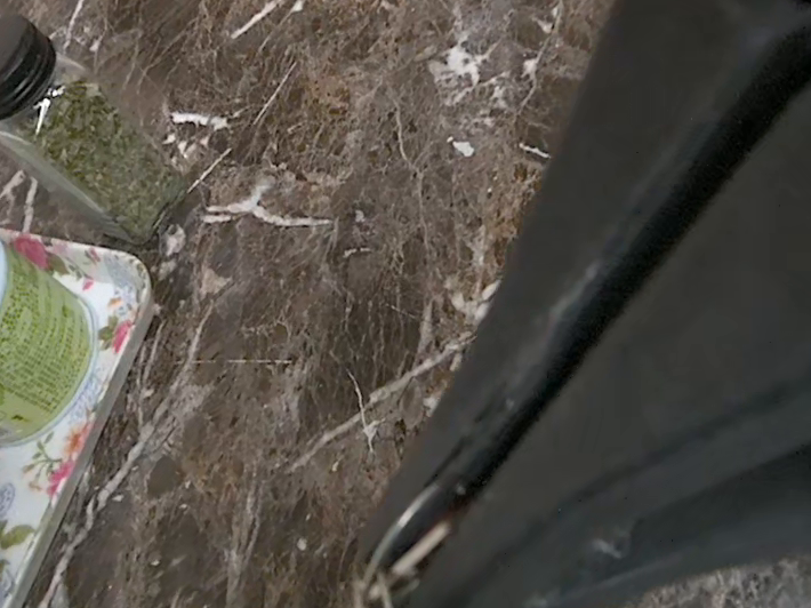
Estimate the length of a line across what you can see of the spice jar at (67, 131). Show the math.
Actual span ~ 4.7 cm
Edges: (27, 172), (105, 94)
Apparent span = sqrt((105 - 27)**2 + (172 - 94)**2) = 110 px
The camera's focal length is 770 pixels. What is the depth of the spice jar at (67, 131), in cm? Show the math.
Distance from the camera = focal length * actual span / apparent span = 770 * 4.7 / 110 = 32.9 cm
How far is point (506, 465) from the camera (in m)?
0.08
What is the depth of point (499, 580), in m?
0.09
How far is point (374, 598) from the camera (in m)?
0.10
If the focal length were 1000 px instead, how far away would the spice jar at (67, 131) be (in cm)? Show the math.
Distance from the camera = focal length * actual span / apparent span = 1000 * 4.7 / 110 = 42.7 cm
